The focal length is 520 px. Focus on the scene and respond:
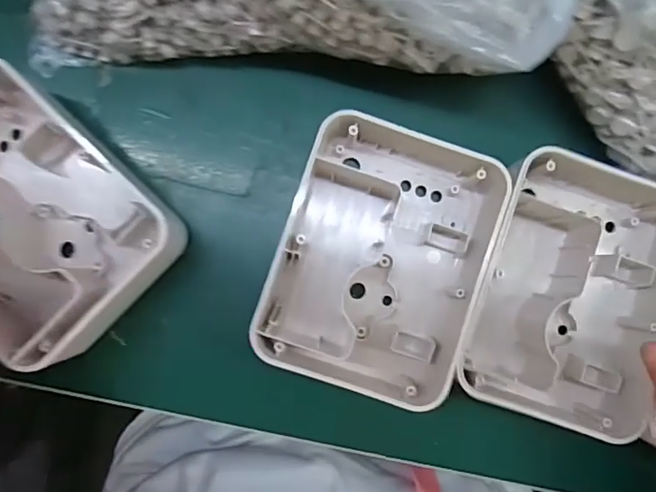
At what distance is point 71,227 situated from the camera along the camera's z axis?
0.279 metres

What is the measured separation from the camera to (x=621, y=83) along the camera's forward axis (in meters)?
0.245

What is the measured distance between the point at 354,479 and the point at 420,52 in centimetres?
27.3

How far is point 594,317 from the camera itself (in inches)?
11.39

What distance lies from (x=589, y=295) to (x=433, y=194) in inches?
4.34

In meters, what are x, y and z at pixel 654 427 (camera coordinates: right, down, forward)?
(0.158, 0.088, 0.243)

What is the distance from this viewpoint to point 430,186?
0.932 ft

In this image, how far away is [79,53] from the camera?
28.7 cm

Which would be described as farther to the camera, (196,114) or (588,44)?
(196,114)

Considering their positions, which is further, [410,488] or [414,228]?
[410,488]

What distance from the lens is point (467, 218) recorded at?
0.923ft

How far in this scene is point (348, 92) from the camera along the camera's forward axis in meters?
0.299

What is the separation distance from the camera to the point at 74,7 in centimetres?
25.7

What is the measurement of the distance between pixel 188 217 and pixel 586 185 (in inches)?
8.67

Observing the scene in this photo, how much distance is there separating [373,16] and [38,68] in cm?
18.4

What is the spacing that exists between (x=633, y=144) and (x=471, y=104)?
0.089 metres

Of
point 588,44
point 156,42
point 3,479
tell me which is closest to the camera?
point 3,479

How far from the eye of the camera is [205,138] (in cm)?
29.1

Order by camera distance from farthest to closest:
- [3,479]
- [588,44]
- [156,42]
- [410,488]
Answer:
[410,488] → [156,42] → [588,44] → [3,479]

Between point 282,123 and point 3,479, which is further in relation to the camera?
point 282,123

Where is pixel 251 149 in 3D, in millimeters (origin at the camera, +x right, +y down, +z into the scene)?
(-43, -54, 291)

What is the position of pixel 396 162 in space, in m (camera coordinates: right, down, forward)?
(0.038, -0.047, 0.285)

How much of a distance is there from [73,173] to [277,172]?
10.9cm
